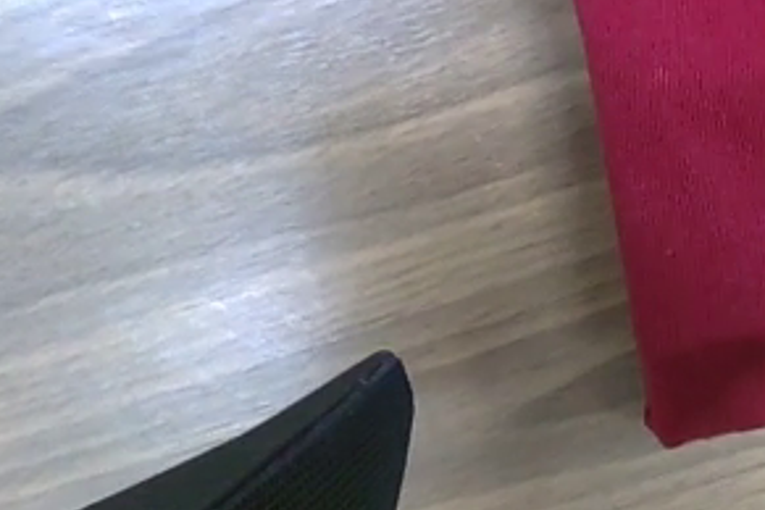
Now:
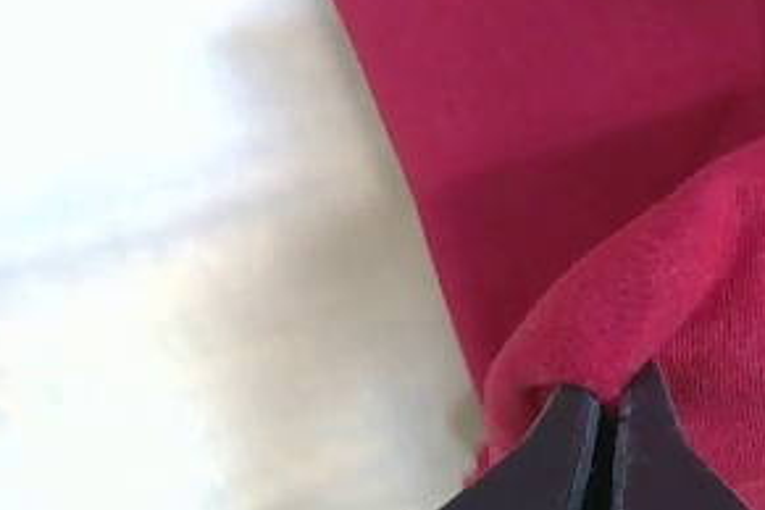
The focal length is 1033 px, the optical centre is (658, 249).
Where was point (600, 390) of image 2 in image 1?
on the gripper
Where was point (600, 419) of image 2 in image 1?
on the gripper
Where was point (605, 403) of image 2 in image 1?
on the gripper
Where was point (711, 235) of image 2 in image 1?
moved
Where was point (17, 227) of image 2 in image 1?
out of view
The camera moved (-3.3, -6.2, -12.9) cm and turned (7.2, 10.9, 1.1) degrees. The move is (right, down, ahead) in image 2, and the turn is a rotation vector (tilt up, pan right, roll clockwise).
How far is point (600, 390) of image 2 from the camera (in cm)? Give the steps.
In image 1: it moves with the camera, so can't triangulate
Depth by eye ~ 12.9 cm
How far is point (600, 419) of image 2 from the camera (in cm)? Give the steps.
In image 1: it moves with the camera, so can't triangulate
Depth by eye ~ 11.8 cm
